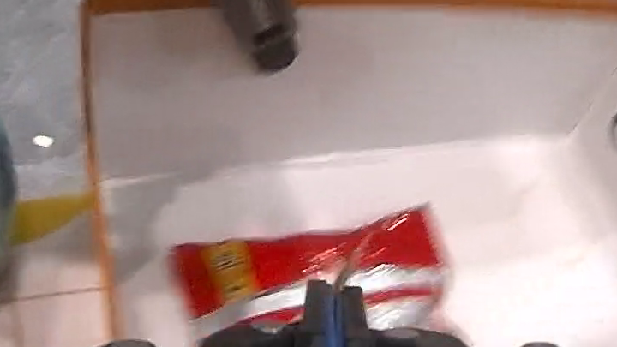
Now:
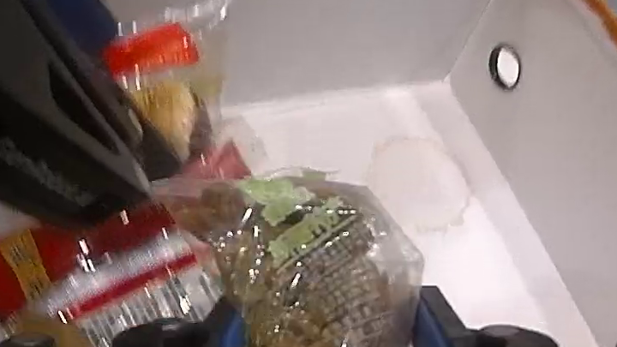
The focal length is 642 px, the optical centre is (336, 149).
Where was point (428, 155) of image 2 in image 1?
[560, 201]
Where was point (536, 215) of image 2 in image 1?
out of view
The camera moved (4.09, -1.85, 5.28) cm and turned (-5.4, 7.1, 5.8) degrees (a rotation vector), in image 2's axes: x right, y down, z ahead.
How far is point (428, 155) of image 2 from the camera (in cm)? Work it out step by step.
Same point in image 1: (560, 201)
Lens distortion: too large to triangulate
Estimated depth ≈ 32.6 cm
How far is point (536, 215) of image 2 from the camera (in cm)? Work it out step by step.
Same point in image 1: out of view, so can't triangulate
Estimated depth ≈ 31.2 cm
